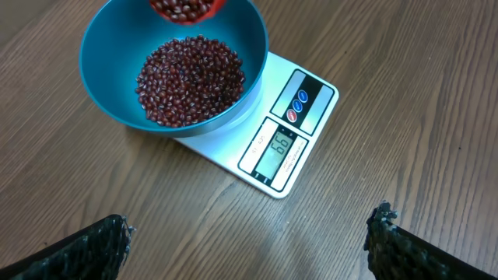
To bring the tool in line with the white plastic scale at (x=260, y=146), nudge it right.
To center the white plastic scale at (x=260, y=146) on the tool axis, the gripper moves 1.1cm to the right and 5.5cm down.
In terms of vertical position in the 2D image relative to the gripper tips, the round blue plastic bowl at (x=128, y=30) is further up.
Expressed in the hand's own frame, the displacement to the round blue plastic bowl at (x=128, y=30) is 12.8cm to the left, 6.0cm up and 21.8cm forward.
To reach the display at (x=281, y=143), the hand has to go right.
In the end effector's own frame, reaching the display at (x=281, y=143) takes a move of 3.5cm to the right, 5.4cm down and 18.0cm forward.
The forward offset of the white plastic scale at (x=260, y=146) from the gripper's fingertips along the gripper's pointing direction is 17.5cm.
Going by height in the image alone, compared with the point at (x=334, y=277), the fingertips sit higher.
